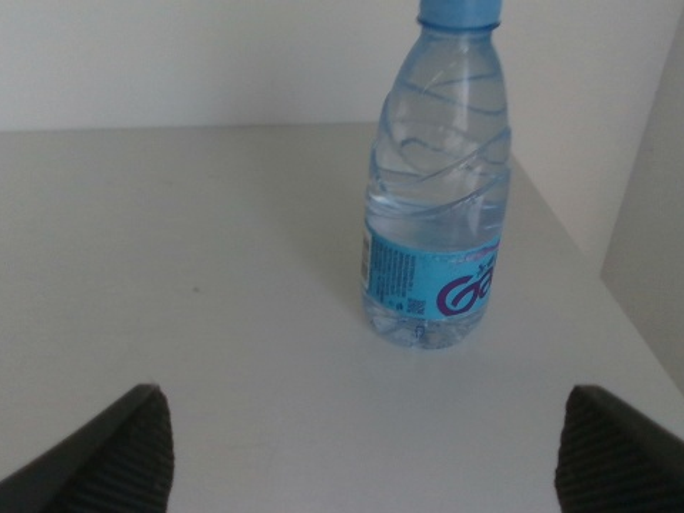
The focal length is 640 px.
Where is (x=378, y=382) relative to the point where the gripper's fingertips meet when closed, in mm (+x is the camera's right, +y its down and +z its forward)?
(13, 26, 182)

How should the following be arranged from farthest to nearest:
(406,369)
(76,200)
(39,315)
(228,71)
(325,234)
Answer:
(228,71) > (76,200) > (325,234) > (39,315) > (406,369)

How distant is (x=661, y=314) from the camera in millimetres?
555

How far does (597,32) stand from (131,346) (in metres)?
0.435

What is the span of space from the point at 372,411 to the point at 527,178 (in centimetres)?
27.6

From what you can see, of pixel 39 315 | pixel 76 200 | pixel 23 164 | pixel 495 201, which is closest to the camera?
pixel 495 201

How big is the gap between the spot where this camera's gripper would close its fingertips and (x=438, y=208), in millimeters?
165

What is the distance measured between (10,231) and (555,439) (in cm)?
33.8

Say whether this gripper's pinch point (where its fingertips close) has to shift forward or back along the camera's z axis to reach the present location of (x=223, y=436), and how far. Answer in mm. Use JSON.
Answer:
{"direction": "forward", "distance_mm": 153}

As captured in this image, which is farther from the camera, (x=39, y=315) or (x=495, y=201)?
(x=39, y=315)

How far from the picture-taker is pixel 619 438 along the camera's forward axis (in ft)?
0.316

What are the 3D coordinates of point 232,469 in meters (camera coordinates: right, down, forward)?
(-0.044, 0.086, 0.258)

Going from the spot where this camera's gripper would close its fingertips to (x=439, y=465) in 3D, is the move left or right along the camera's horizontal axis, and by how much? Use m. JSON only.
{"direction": "right", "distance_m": 0.036}

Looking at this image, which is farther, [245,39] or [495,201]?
[245,39]

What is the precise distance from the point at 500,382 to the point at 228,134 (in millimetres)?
329

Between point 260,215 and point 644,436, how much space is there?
351 mm

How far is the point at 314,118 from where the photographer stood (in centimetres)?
55.3

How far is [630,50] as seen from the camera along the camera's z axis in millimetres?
536

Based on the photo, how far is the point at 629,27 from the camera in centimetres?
52.6

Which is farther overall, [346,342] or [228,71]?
[228,71]

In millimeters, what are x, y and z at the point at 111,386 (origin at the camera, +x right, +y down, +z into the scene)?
(-106, 60, 294)

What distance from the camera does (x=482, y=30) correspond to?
245 mm

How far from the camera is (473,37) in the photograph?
0.247 metres

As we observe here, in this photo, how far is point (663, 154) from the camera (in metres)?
0.547

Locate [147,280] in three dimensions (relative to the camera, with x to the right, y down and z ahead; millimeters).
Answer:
(-111, 13, 364)

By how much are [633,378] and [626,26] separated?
0.336 metres

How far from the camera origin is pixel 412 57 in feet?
0.859
